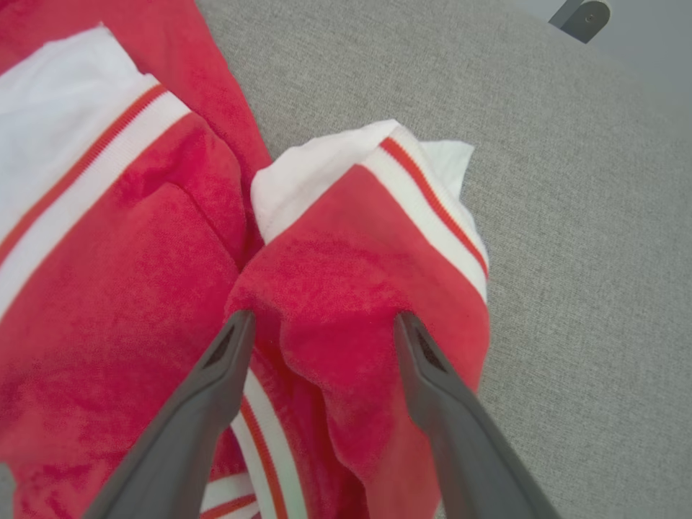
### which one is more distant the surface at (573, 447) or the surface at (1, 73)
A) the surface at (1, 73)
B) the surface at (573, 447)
B)

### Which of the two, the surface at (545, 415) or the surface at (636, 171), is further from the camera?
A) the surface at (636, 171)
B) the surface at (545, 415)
A)

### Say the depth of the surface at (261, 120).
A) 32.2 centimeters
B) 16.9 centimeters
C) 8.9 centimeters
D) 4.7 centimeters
B)

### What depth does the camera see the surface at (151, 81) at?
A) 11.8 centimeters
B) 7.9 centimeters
A)

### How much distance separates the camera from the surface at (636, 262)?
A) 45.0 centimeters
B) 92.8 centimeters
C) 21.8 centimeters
C)

